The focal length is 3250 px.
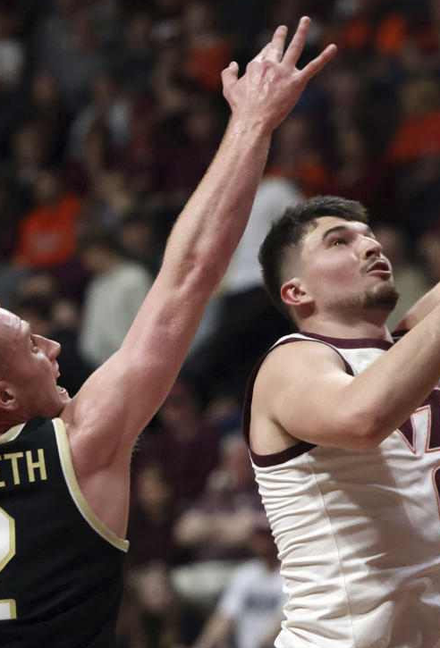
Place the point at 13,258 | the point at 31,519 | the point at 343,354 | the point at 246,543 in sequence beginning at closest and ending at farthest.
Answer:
the point at 31,519, the point at 343,354, the point at 246,543, the point at 13,258

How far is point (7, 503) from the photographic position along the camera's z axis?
7186mm

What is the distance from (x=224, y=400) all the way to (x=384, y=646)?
15.8 metres

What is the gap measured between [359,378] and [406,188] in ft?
54.6

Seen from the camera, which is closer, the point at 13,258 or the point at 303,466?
the point at 303,466

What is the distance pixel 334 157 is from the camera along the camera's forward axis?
81.6 feet

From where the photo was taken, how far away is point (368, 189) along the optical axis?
78.3 feet

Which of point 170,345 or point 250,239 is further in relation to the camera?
point 250,239

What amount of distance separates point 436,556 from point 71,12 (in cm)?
2315

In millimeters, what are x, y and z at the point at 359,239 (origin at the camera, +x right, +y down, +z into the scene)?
(384, -232, 8965)

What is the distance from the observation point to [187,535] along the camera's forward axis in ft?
72.4

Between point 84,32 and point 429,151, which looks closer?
point 429,151

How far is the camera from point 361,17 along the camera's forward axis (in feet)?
86.6

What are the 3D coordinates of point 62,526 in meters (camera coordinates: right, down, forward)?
(-0.35, 0.44, 7.12)

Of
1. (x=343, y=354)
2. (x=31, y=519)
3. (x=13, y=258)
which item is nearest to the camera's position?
(x=31, y=519)

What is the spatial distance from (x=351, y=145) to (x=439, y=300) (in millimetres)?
16183

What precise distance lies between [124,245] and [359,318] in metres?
16.9

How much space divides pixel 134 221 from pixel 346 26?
8.27ft

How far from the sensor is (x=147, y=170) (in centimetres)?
2681

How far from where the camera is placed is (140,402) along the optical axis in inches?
286

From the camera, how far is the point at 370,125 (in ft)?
82.2

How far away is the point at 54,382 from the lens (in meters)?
7.65

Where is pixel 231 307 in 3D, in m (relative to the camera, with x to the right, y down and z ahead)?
(0.08, -0.12, 24.35)
